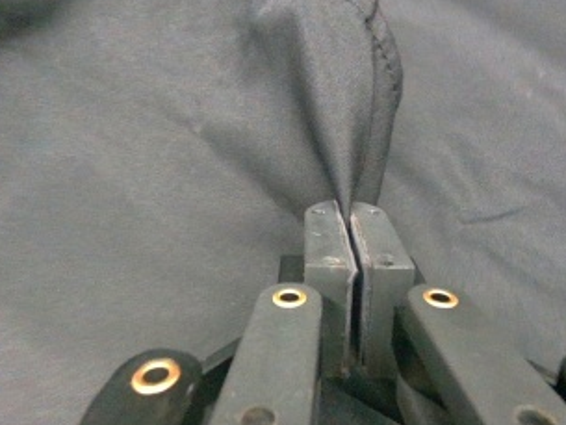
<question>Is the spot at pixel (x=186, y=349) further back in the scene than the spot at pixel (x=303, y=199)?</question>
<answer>No.</answer>
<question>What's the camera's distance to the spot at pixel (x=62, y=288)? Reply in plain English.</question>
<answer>It's 5.4 inches away.</answer>
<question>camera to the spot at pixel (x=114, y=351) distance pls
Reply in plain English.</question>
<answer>Maybe 5.0 inches.</answer>
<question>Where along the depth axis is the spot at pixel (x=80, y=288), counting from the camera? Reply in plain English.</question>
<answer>The camera is 5.4 inches from the spot at pixel (x=80, y=288).</answer>
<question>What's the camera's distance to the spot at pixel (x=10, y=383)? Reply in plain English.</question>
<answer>Its depth is about 4.8 inches.</answer>
